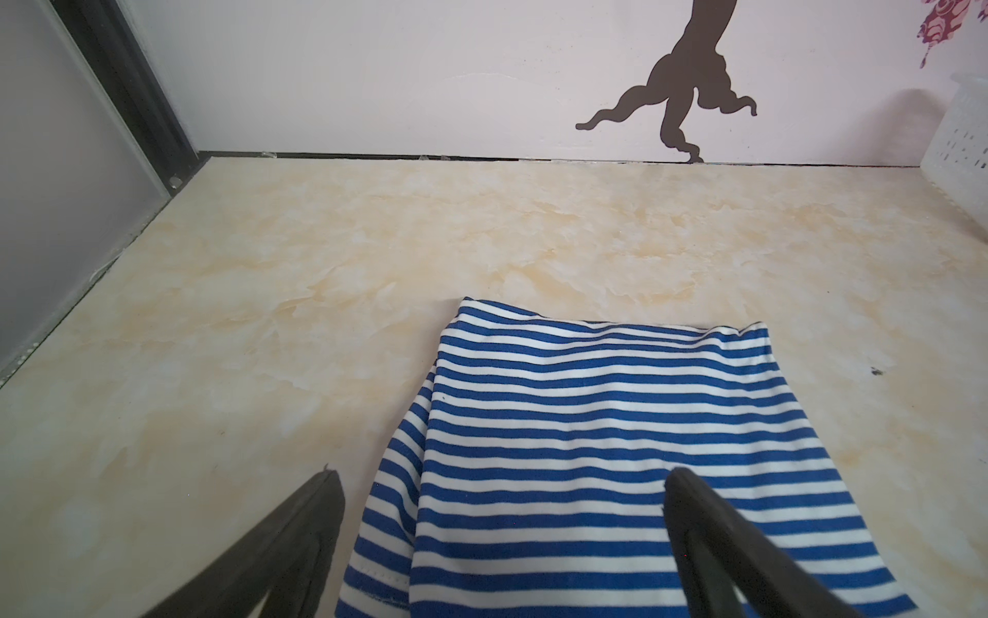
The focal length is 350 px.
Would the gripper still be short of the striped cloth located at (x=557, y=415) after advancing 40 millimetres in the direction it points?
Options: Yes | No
Yes
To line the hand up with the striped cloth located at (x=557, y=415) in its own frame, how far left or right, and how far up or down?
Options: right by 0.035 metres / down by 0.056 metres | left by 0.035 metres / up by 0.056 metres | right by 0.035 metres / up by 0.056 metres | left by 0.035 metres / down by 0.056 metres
right by 0.035 metres / down by 0.056 metres
